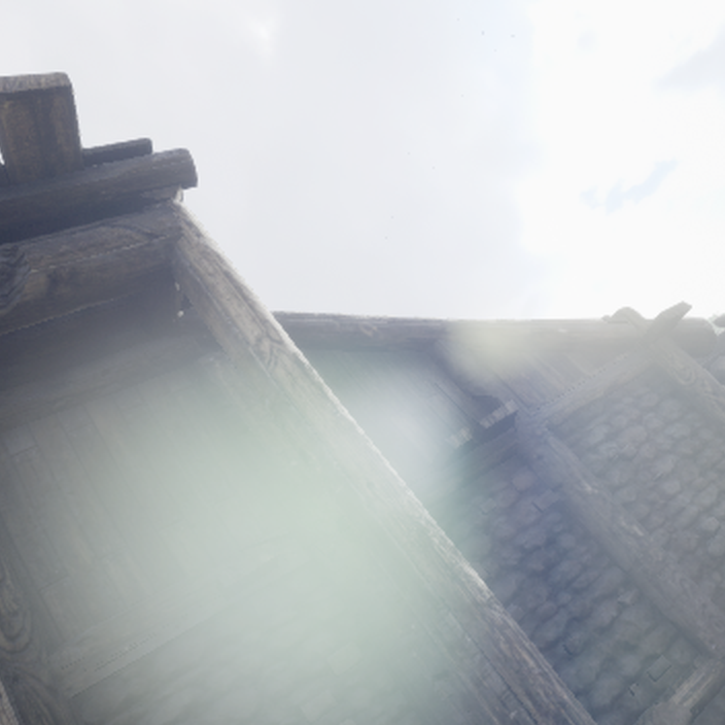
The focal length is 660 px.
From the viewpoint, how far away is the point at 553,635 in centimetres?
575

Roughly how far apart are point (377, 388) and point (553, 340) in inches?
89.1

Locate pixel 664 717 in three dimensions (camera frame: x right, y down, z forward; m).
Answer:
(2.59, 3.05, 5.26)

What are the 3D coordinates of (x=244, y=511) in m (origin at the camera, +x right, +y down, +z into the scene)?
(-1.04, 1.39, 6.23)

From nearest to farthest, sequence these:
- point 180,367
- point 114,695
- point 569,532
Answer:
point 114,695
point 569,532
point 180,367

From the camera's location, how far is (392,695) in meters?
5.38

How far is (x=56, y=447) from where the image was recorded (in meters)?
6.40

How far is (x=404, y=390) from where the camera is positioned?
7262mm

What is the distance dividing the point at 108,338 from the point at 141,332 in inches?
12.3

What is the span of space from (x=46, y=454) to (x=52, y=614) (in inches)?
57.8

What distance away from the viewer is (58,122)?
4623 millimetres

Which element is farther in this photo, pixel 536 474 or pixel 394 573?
pixel 536 474

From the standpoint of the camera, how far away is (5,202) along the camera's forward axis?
4852 mm

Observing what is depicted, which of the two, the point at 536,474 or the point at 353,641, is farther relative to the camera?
the point at 536,474

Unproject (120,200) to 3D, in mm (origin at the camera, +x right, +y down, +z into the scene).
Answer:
(-1748, -1186, 5226)

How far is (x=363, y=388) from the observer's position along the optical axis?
23.7 ft

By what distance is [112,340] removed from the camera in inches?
281

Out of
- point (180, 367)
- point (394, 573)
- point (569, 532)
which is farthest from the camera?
point (180, 367)

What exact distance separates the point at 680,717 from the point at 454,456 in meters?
3.00

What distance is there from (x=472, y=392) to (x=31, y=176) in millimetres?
4479

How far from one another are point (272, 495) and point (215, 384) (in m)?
1.33

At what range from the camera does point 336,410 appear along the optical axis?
14.2 ft

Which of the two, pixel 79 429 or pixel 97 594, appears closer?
pixel 97 594
